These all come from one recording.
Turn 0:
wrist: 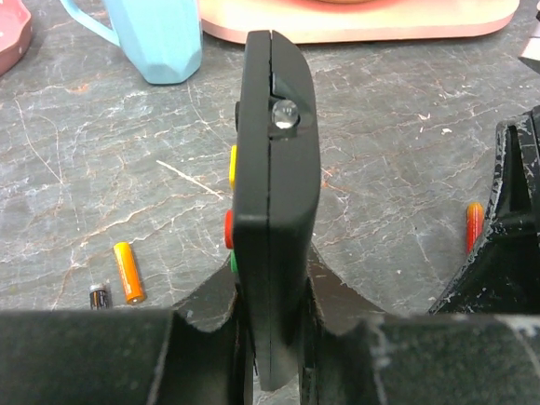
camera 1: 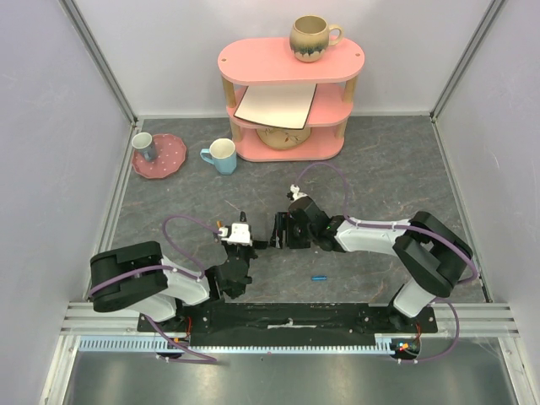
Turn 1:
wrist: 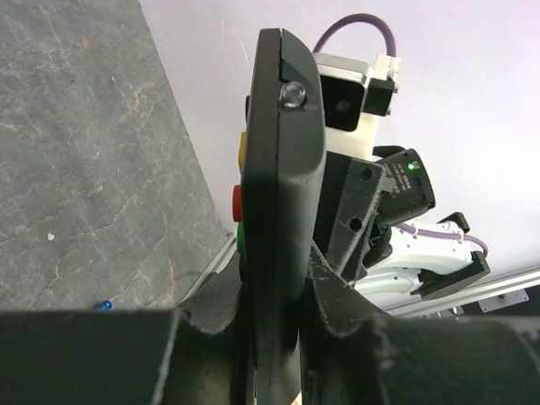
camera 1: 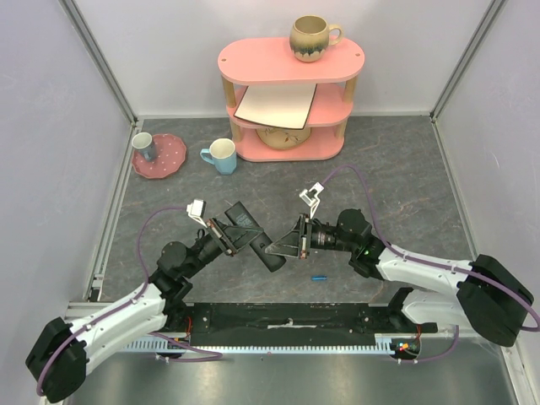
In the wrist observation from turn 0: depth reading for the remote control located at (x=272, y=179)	6.1 centimetres.
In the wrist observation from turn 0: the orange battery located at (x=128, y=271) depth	23.7 centimetres.
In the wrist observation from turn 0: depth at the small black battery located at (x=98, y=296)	22.7 centimetres.
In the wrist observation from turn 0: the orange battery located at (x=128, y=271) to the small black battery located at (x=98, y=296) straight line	2.2 centimetres.
